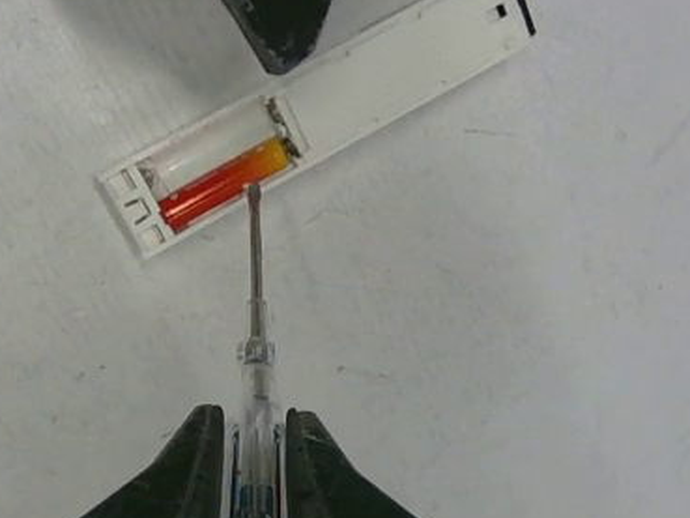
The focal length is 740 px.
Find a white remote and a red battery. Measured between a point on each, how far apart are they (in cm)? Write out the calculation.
White remote: pixel (412, 45), depth ≈ 23.4 cm
Red battery: pixel (219, 189), depth ≈ 22.9 cm
Gap in the image plane ≈ 7.7 cm
Depth gap = 23.4 - 22.9 = 0.5 cm
Total distance = √(gap in the image plane² + depth gap²) = √(7.7² + 0.5²) = 7.7 cm
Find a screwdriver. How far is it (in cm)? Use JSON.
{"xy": [258, 376], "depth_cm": 15.1}
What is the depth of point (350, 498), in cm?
9.5
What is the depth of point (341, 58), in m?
0.23
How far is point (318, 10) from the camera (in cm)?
17.1
